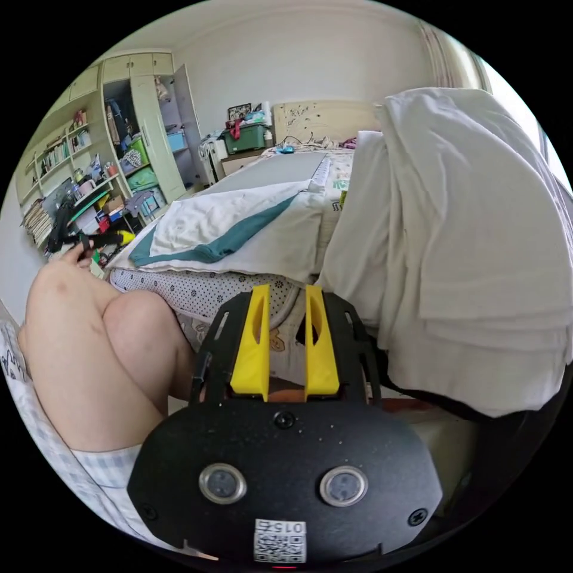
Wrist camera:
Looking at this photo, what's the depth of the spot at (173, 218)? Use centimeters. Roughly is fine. 39 centimeters
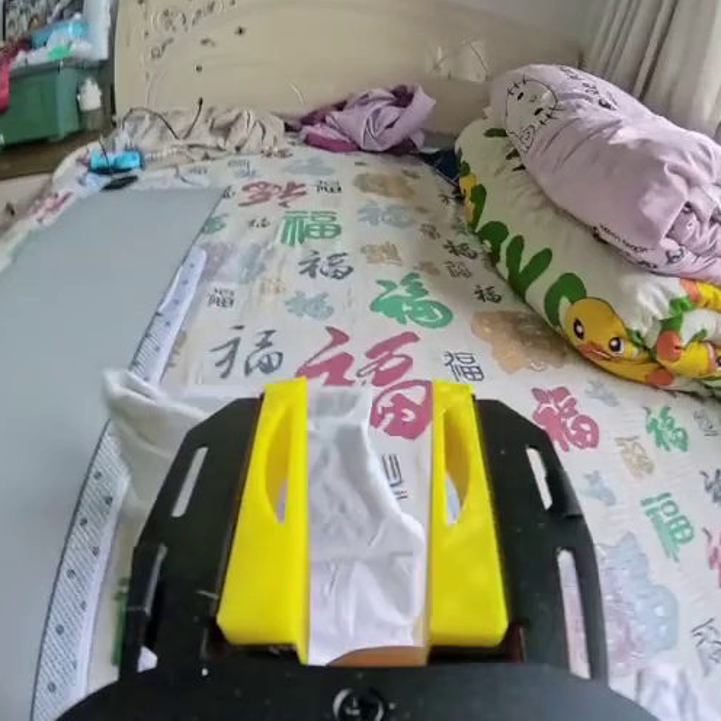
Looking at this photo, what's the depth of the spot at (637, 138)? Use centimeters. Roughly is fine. 55 centimeters
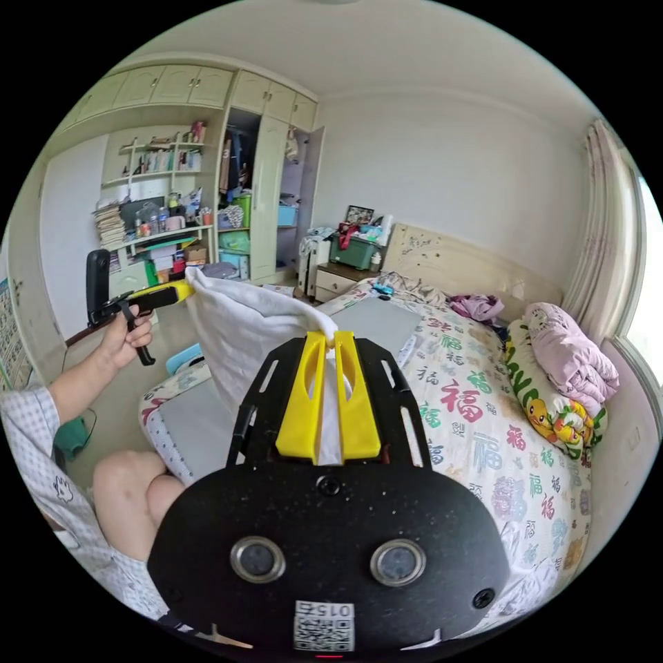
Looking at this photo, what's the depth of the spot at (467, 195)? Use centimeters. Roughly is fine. 129 centimeters
